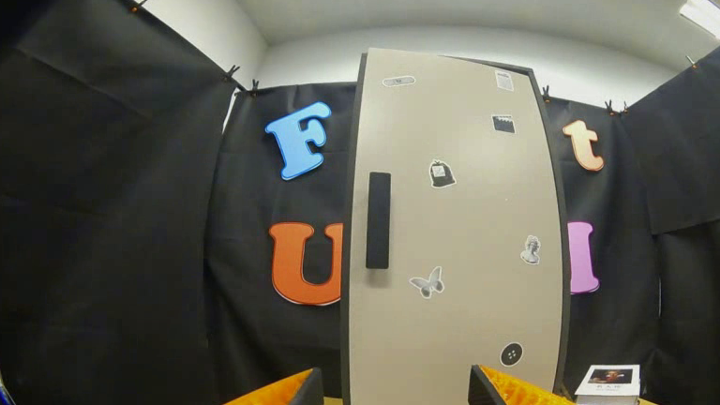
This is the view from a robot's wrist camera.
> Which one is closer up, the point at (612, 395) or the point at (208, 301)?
The point at (612, 395).
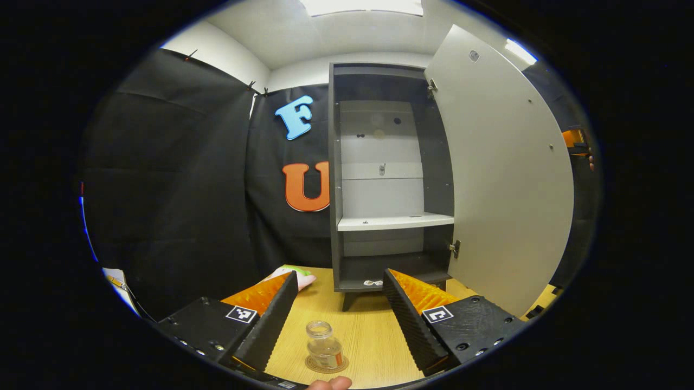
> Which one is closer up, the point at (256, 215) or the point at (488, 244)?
The point at (488, 244).
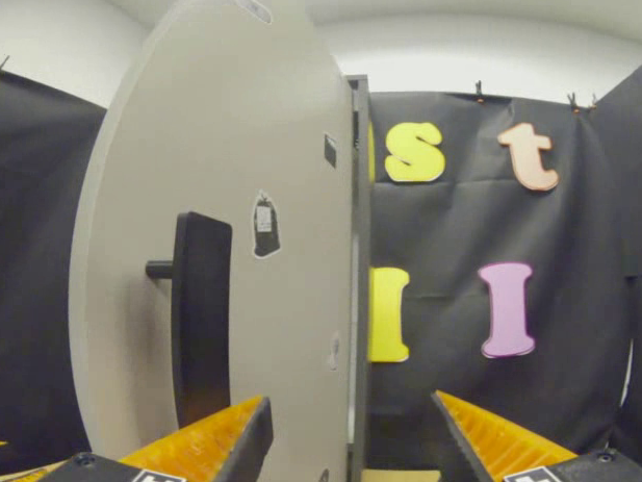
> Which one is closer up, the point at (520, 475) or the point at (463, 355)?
The point at (520, 475).
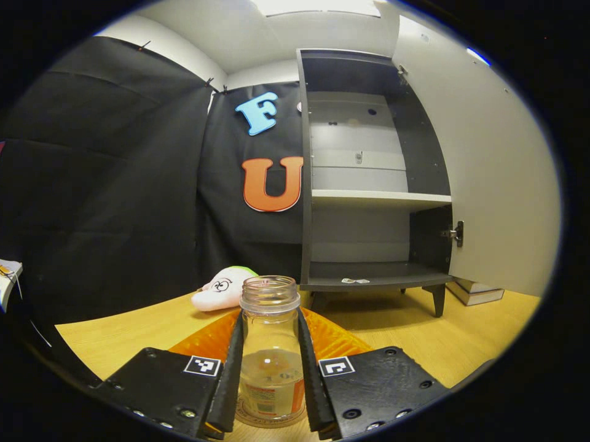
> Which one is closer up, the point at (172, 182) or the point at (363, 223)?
The point at (363, 223).
